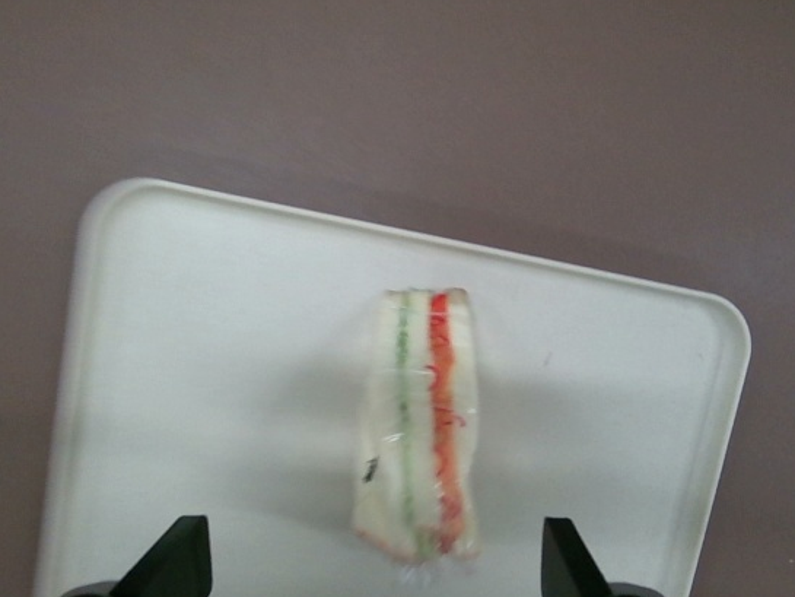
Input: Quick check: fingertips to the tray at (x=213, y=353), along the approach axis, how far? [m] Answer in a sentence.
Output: The forward offset of the tray at (x=213, y=353) from the gripper's fingertips along the tool axis is 0.151 m.
